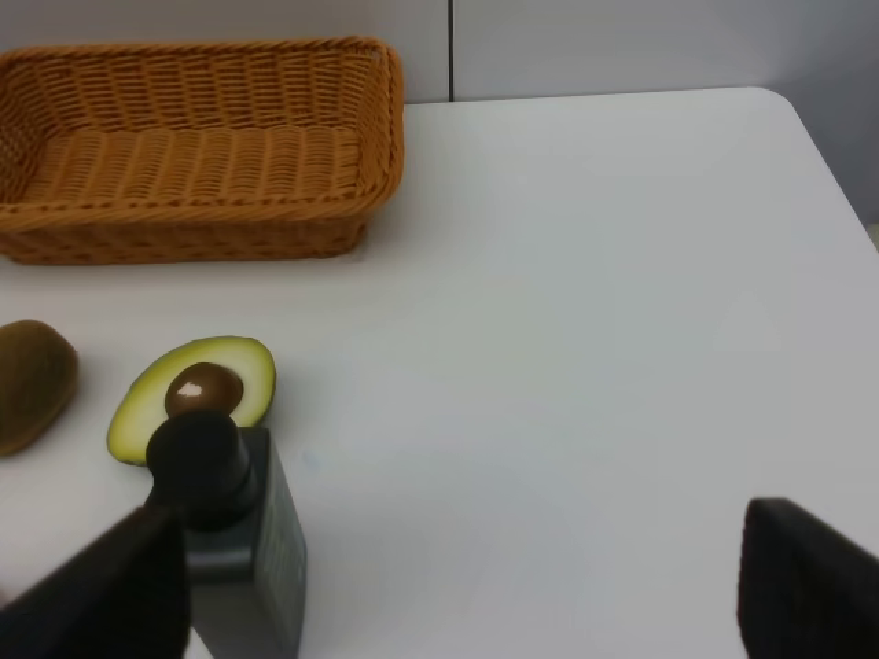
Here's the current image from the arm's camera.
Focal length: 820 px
the green bottle at pixel (242, 537) side relative to gripper (left/right): Left.
distance camera to the green bottle at pixel (242, 537): 0.304 m.
